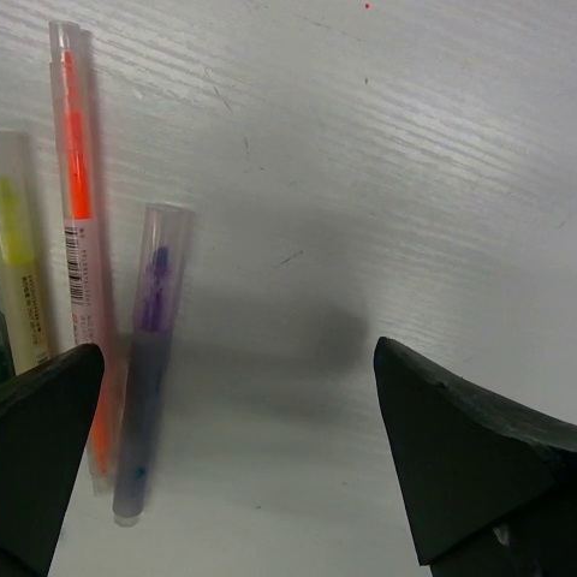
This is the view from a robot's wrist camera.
Question: gripper axis vs the blue pen at (167, 222): inside 0.8 inches? Write 1 for yes and 0 for no.
Answer: 0

Question: After a 3.3 inches push forward along its pointing axis, is the end effector still shy of the orange pen at (67, 39)? Write 1 for yes and 0 for no.
Answer: 0

Question: Suppose you drive the end effector forward by 0.63 inches. Would you still come up short of the blue pen at (167, 222)? Write 1 for yes and 0 for no.
Answer: 1

Question: Checking alignment with the orange pen at (67, 39): does the arm go left or right?
Answer: Left, as far as I can tell.

